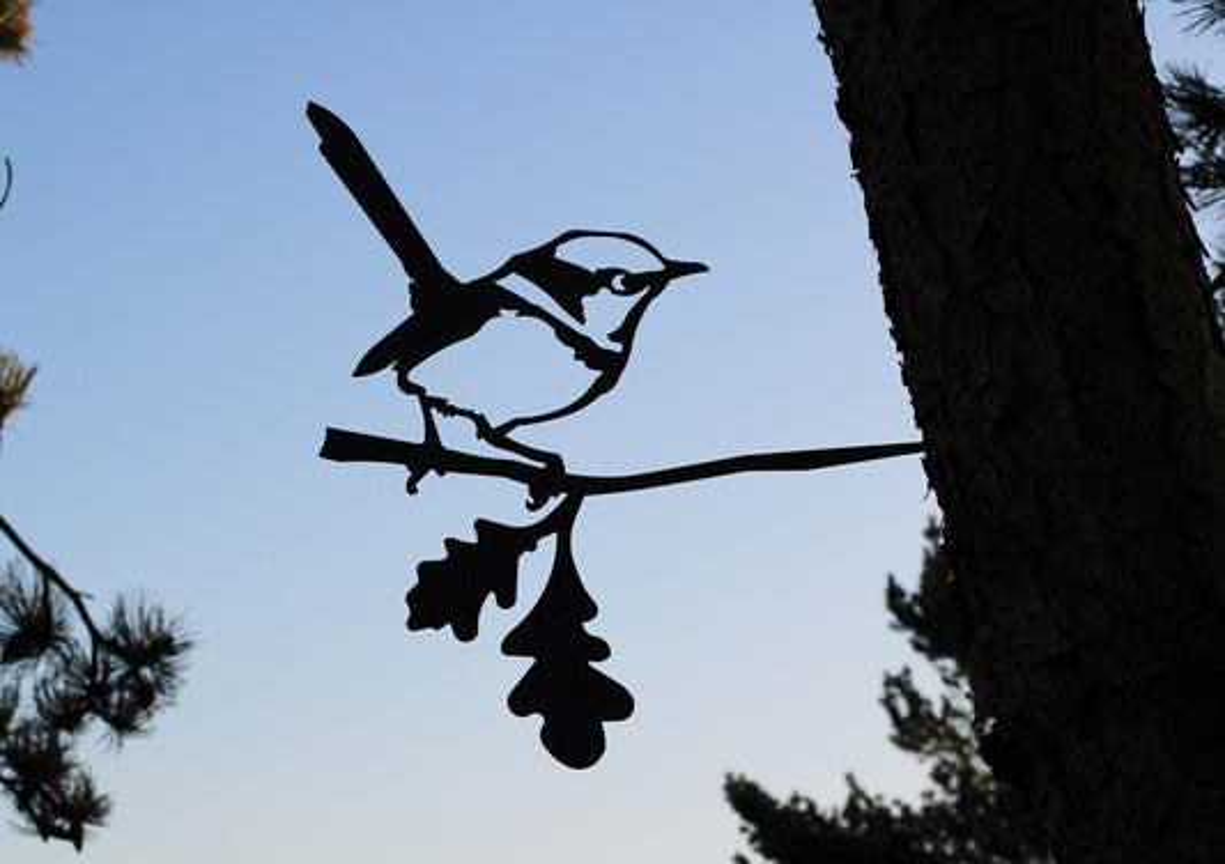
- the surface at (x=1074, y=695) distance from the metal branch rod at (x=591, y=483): 18.4 centimetres.
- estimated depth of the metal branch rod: 67.9 centimetres.
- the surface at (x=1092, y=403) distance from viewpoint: 57.2 centimetres.
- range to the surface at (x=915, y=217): 60.5 centimetres.
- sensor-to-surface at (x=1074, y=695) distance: 56.0 centimetres.
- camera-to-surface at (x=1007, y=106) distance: 59.7 centimetres.
